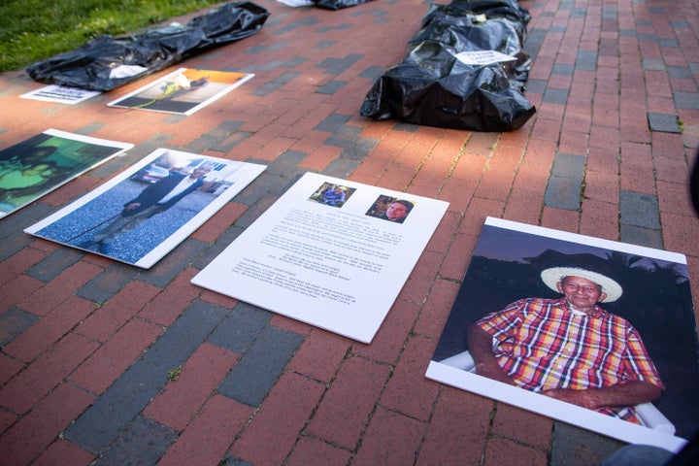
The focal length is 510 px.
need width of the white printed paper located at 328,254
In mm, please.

Approx. 374 mm

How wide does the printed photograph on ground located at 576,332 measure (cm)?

Approx. 46.4 cm

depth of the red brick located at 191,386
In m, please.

Approx. 0.914 m

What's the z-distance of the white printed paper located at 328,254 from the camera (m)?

Approx. 1.134 m

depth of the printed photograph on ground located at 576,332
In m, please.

Approx. 0.928 m

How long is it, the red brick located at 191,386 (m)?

Approx. 0.176 m

